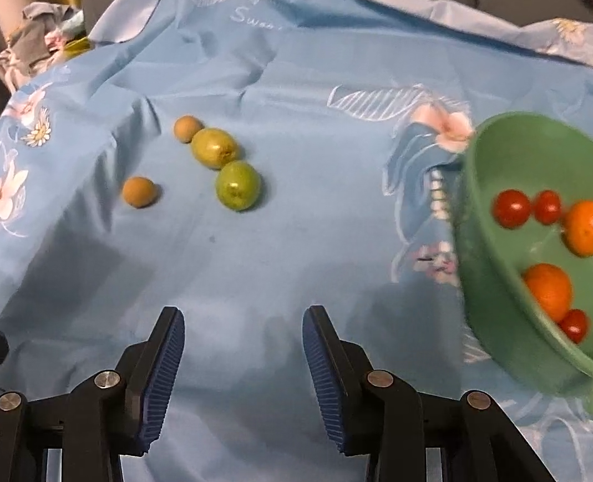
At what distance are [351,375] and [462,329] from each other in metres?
0.11

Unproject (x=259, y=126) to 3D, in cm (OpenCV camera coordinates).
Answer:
(-3.3, -10.7, 30.6)

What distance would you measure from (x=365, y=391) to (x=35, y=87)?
636mm

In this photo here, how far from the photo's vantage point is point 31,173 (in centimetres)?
28.5

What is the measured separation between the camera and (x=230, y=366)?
185 millimetres

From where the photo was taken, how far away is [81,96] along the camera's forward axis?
36.1 centimetres

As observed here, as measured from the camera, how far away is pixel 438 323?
0.558ft

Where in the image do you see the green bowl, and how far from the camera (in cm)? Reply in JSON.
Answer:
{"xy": [526, 335], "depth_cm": 13.3}

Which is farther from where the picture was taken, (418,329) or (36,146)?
(36,146)

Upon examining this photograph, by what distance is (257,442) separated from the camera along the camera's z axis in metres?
0.15

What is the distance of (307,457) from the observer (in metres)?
0.15

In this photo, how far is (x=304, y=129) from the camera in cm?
29.9

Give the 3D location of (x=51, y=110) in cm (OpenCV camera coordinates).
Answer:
(-29.9, -16.3, 32.1)

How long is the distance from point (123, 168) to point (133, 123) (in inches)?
2.03

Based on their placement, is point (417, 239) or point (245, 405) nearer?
point (245, 405)

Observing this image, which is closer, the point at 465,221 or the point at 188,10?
the point at 465,221

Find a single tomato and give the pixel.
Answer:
[574, 325]

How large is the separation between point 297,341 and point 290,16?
501mm

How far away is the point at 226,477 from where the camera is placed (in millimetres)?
141
